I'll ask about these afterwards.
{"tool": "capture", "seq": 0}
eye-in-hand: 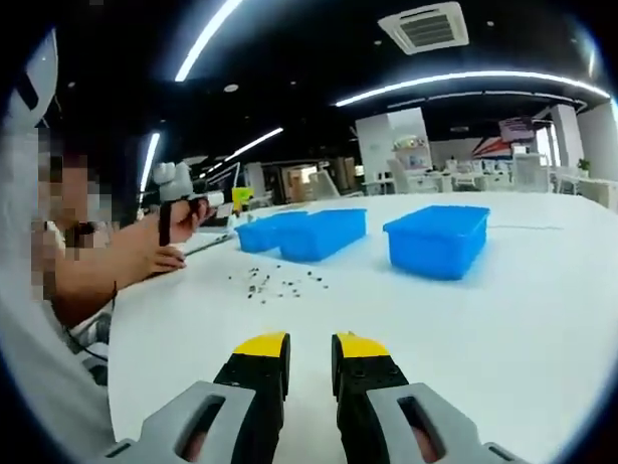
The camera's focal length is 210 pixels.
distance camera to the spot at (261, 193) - 473 cm.
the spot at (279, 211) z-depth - 120 cm.
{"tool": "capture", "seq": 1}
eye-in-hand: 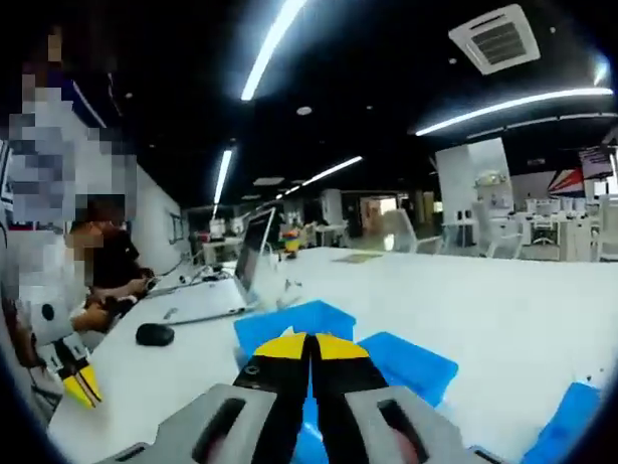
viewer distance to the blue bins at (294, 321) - 36 cm.
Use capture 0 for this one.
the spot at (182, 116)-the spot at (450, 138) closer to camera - The spot at (182, 116).
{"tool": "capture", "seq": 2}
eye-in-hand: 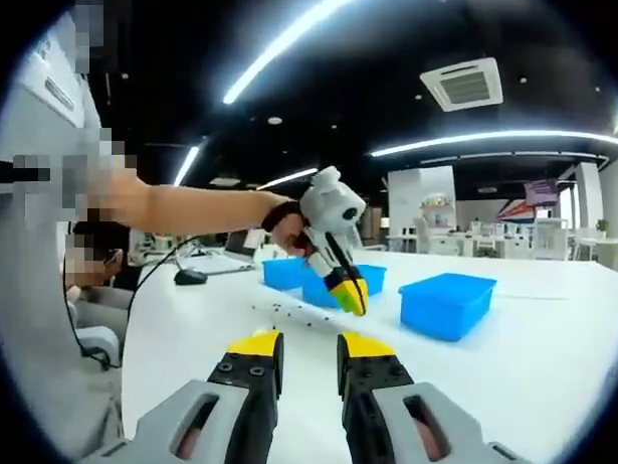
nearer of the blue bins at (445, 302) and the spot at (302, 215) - The blue bins at (445, 302).
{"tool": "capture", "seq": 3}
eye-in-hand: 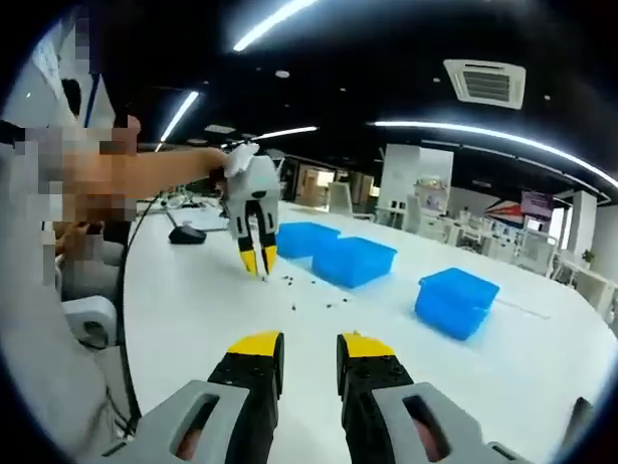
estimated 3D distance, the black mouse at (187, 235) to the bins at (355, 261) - 39 cm.
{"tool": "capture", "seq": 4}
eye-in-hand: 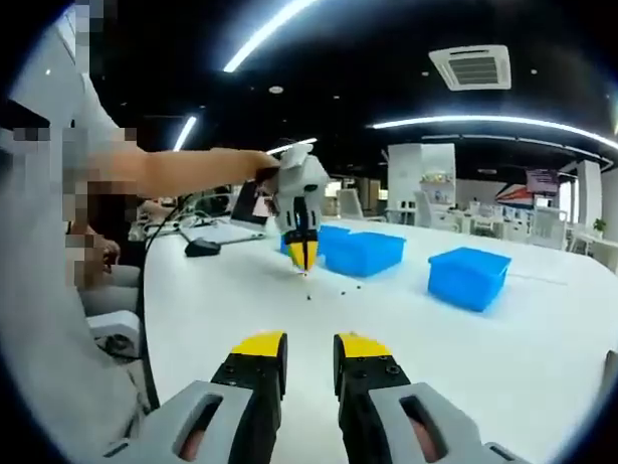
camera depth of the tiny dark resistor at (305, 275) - 39 cm.
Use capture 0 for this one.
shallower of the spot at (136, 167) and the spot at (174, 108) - The spot at (174, 108).
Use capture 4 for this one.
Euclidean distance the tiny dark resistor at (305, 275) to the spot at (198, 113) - 434 cm.
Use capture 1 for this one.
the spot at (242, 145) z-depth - 378 cm.
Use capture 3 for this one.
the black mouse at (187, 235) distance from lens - 45 cm.
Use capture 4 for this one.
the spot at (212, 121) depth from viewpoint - 370 cm.
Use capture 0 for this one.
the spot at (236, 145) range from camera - 454 cm.
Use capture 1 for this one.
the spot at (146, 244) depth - 339 cm.
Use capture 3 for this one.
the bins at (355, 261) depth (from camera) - 35 cm.
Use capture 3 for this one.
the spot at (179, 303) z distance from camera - 24 cm.
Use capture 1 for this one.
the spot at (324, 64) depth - 184 cm.
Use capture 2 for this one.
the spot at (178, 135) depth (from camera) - 315 cm.
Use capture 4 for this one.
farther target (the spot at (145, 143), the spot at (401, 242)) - The spot at (145, 143).
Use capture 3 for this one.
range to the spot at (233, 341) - 20 cm.
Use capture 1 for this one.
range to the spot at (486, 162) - 252 cm.
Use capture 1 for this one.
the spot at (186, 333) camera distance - 37 cm.
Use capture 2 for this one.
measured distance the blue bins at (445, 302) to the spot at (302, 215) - 23 cm.
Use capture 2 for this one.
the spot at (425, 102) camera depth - 217 cm.
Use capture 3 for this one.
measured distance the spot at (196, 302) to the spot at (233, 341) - 9 cm.
